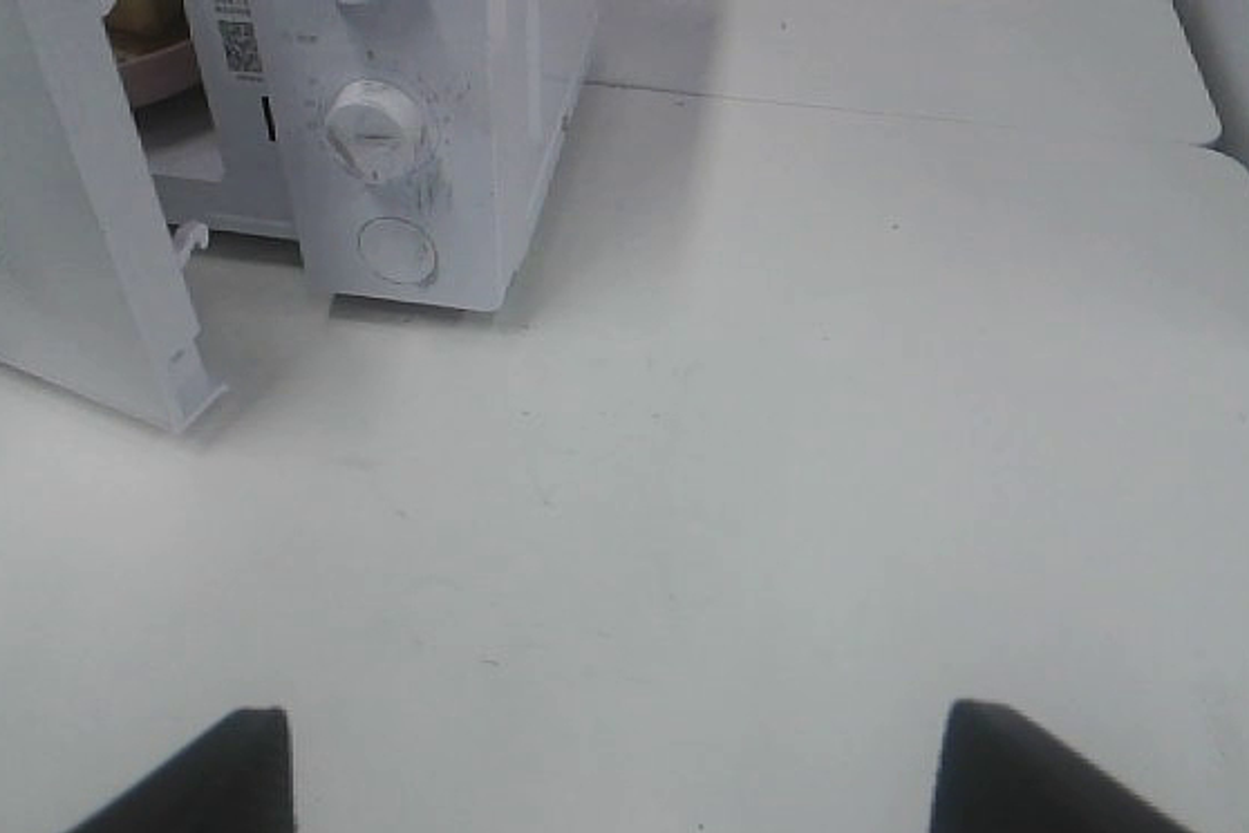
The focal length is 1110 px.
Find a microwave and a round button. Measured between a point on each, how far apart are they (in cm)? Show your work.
Microwave: at (383, 135), depth: about 44.0 cm
Round button: at (399, 251), depth: about 50.1 cm
Gap across the image: about 3.3 cm
Depth gap = 50.1 - 44.0 = 6.1 cm
Distance = sqrt(gap across the image^2 + depth gap^2) = sqrt(3.3^2 + 6.1^2) = 6.9 cm
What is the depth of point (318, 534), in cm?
45.1
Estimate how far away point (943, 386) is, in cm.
52.2
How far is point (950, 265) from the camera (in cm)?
58.3
